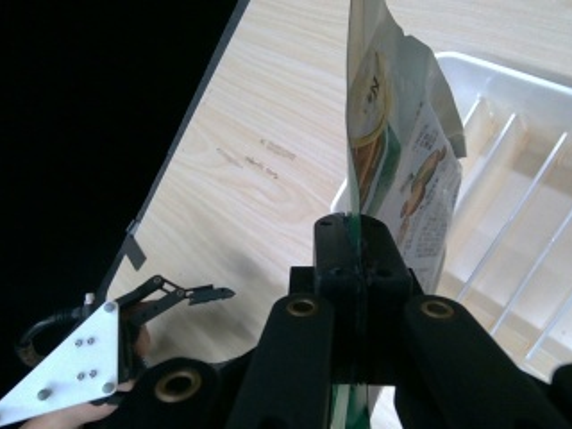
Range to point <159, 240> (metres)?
0.474 metres

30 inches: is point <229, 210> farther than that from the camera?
no

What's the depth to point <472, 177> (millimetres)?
289 millimetres

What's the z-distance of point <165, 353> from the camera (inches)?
17.4 inches

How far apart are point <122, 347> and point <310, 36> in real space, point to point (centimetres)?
33.3 centimetres

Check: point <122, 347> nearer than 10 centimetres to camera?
no

